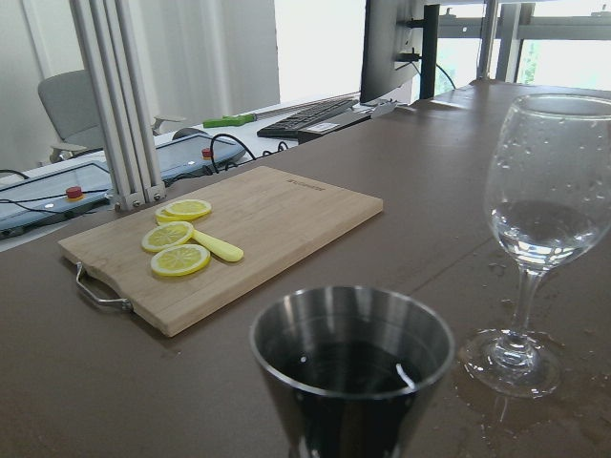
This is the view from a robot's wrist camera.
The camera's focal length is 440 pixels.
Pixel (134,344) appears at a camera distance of 38 centimetres.
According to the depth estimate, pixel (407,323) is 20 centimetres from the camera.
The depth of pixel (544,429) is 29 centimetres.
